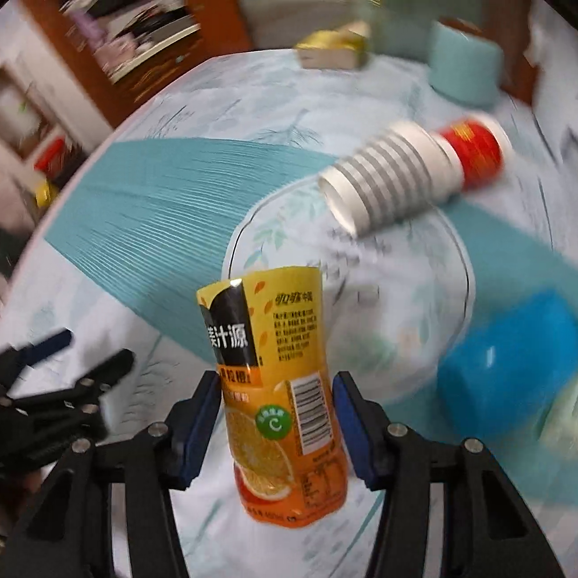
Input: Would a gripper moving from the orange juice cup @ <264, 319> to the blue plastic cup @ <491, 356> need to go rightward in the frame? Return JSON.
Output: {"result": "yes"}
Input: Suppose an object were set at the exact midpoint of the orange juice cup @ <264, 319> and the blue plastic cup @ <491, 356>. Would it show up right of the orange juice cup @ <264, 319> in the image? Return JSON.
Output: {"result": "yes"}
